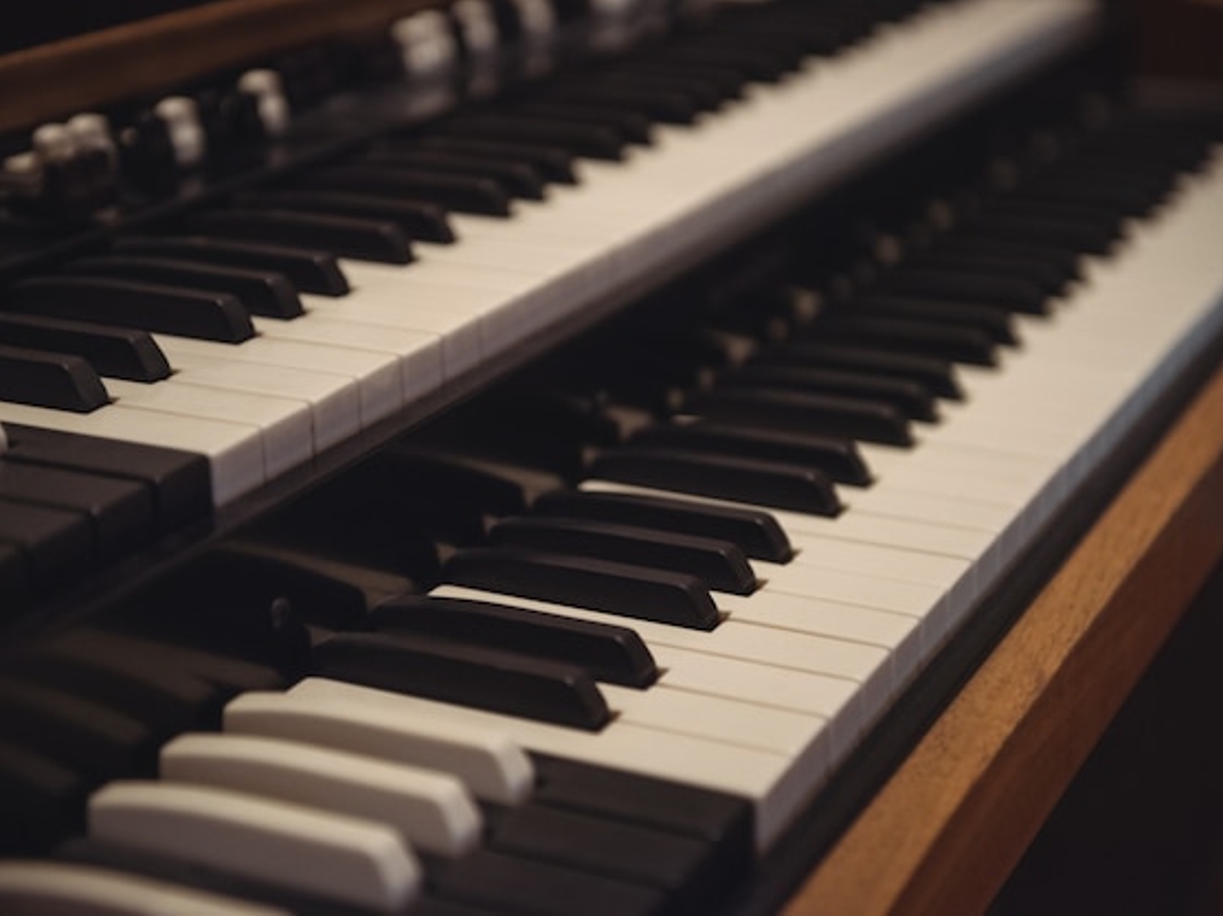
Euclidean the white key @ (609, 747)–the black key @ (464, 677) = 0.04 m
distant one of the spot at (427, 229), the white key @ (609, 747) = The spot at (427, 229)
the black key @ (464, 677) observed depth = 0.73 m
